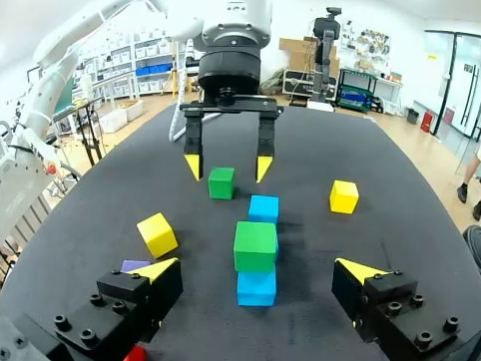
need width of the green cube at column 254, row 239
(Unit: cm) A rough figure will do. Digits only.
3
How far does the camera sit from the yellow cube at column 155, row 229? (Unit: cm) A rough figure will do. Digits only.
18
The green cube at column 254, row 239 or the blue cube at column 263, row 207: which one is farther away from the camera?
blue cube
